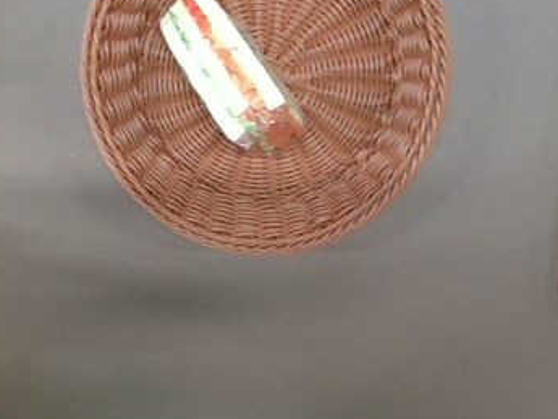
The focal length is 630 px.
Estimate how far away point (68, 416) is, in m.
0.677
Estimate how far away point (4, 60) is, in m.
0.557
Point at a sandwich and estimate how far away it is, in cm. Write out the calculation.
Location: (230, 68)
Edges: (197, 93), (255, 50)
Size in the image = √((255 − 197)² + (93 − 50)²) = 72 px
Actual size ≈ 5.2 cm
Depth = focal length × actual size ÷ size in the image = 630 × 5.2 ÷ 72 = 45.5 cm
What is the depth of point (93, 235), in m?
0.608
